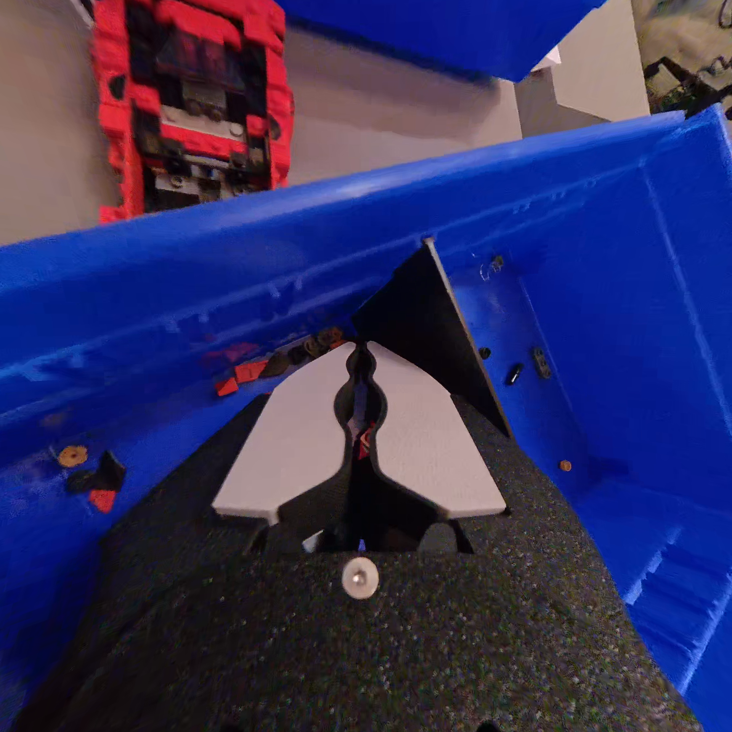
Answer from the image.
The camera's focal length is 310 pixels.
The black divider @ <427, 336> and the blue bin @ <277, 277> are 59 mm apart.
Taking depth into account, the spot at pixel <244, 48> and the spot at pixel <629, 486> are 318 mm apart.
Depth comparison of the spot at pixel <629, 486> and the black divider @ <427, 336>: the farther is the spot at pixel <629, 486>.
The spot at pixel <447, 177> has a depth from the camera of 69 mm.
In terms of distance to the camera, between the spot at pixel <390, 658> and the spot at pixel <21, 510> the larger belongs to the spot at pixel <21, 510>.
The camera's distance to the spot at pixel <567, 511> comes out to 64 mm.
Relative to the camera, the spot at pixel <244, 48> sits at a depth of 127 mm.
